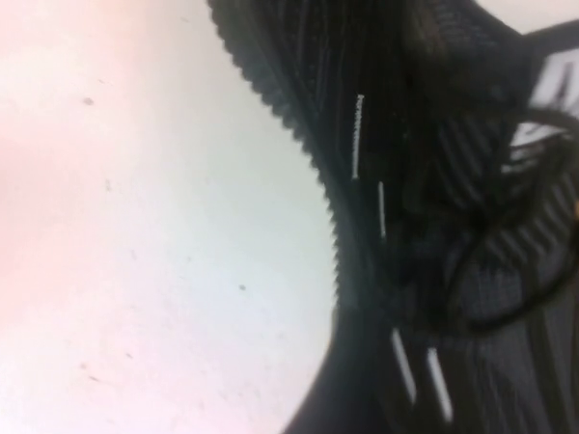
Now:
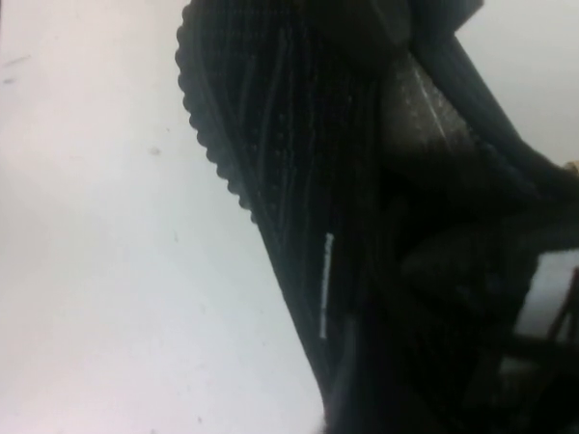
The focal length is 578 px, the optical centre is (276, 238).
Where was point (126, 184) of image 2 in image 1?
[60, 131]
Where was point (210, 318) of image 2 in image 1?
[142, 264]
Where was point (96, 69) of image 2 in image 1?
[29, 14]
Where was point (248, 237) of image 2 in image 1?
[180, 191]
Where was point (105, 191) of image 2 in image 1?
[38, 136]
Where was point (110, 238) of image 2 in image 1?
[42, 183]
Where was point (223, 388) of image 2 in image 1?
[153, 327]
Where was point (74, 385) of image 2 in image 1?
[5, 321]
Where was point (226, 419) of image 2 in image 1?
[155, 354]
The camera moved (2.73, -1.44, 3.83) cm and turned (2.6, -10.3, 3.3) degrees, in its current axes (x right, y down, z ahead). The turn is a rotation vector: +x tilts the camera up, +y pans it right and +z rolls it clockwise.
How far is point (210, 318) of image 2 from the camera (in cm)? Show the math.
Match in image 1: (142, 264)
Lens distortion: small
With the camera's turn undone = (142, 264) rotated by (-2.6, 10.3, -3.3) degrees = (250, 294)
Shift in x = 250 - 210 = 40 px
Pixels from centre = 250 - 276 = -26 px
Depth = (focal length * move right - pixels from centre * move ahead) / shift = (578 * 2.73 - (-26) * 3.83) / 40 = (1577.94 - (-99.58)) / 40 = 1677.52 / 40 = 41.9 cm
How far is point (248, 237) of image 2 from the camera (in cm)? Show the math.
Match in image 1: (180, 191)
Lens distortion: small
With the camera's turn undone = (180, 191) rotated by (-2.6, 10.3, -3.3) degrees = (283, 220)
Shift in x = 283 - 248 = 35 px
Pixels from centre = 283 - 276 = 7 px
Depth = (focal length * move right - pixels from centre * move ahead) / shift = (578 * 2.73 - 7 * 3.83) / 35 = (1577.94 - 26.81) / 35 = 1551.13 / 35 = 44.3 cm
